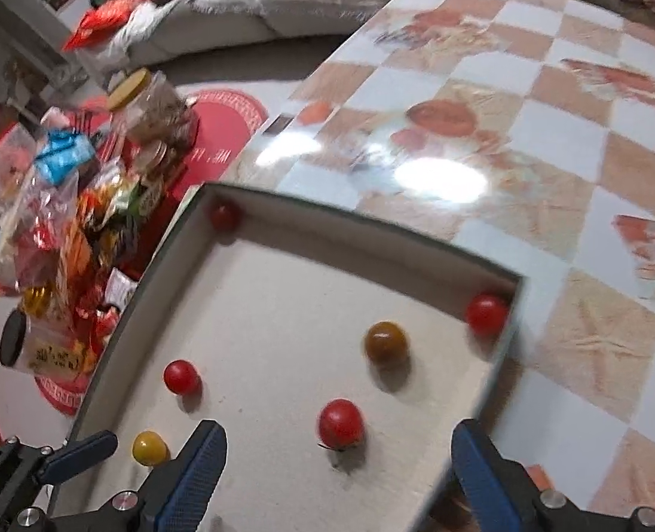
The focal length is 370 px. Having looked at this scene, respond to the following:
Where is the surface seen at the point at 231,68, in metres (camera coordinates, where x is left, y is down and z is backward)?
(0.454, -0.968, -1.548)

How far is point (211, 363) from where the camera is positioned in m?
0.212

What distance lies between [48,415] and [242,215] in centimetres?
148.2

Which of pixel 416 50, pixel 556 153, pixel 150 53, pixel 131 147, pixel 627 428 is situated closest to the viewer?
pixel 627 428

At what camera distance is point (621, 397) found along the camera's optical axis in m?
0.130

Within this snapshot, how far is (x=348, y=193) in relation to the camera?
24.0 cm

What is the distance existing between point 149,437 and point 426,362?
0.167 m

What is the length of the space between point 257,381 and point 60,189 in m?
0.676

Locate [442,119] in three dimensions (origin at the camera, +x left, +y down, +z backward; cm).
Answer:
(-8.1, -10.9, -24.4)

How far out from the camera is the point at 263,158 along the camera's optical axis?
286mm

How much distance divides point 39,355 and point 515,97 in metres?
0.678

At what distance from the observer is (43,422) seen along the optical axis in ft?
3.512

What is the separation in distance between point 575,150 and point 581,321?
0.397 feet

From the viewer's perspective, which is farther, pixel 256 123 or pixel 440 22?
pixel 256 123

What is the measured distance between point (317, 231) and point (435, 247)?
79mm

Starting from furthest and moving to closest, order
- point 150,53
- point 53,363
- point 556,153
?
point 150,53
point 53,363
point 556,153

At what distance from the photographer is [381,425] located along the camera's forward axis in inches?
6.47

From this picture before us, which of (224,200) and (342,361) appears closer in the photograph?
(342,361)

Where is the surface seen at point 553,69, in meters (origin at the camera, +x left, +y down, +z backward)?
(-0.186, -0.178, -0.237)

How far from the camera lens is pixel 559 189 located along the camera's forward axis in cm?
19.1

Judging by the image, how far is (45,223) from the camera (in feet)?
1.780

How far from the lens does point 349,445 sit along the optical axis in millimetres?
152

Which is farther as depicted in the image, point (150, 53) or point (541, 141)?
point (150, 53)
